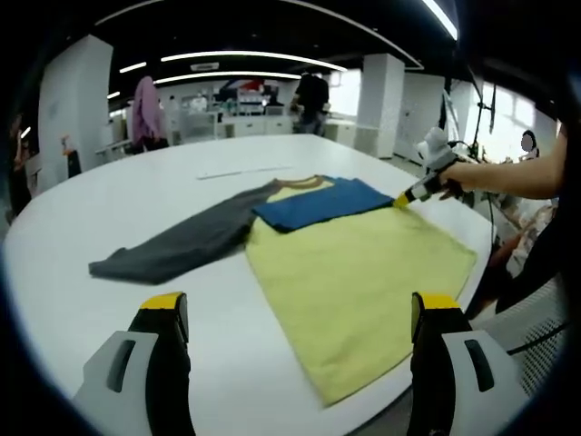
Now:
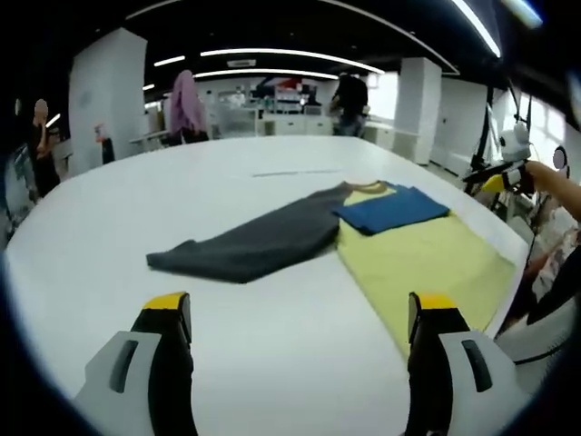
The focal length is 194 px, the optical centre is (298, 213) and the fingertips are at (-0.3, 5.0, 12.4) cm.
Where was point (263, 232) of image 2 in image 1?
[182, 235]
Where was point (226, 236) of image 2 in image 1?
[151, 242]
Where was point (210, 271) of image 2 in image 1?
[136, 275]
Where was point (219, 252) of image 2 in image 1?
[144, 258]
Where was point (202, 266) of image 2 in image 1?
[131, 270]
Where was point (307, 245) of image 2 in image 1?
[213, 246]
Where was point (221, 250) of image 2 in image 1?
[146, 255]
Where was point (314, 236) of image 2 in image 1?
[222, 237]
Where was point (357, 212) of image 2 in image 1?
[279, 208]
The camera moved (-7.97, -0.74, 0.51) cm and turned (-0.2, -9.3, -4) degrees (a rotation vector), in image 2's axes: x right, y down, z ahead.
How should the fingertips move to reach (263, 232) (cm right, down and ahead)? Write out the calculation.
Same point in image 1: (182, 235)
Lens distortion: too large to triangulate
Depth ~ 29.9 cm
Right of the camera = (x - centre x) * depth / focal length = (263 - 298) * 29.9 / 194 = -5.4 cm
Down from the camera = (y - centre y) * depth / focal length = (232 - 213) * 29.9 / 194 = 2.9 cm
From the fingertips = (right, down, depth) - fingertips = (-5.4, 2.9, 29.9) - (-0.3, 5.0, 12.4) = (-5.1, -2.1, 17.5) cm
If I closed now, would that point be between the fingertips? no
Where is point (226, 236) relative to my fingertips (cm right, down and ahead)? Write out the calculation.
Same point in image 1: (151, 242)
Lens distortion: too large to triangulate
Depth ~ 28.4 cm
Right of the camera ~ -11.2 cm
Down from the camera ~ 3.5 cm
From the fingertips = (right, down, depth) - fingertips = (-11.2, 3.5, 28.4) - (-0.3, 5.0, 12.4) = (-10.9, -1.5, 16.0) cm
If I closed now, would that point be between the fingertips? no
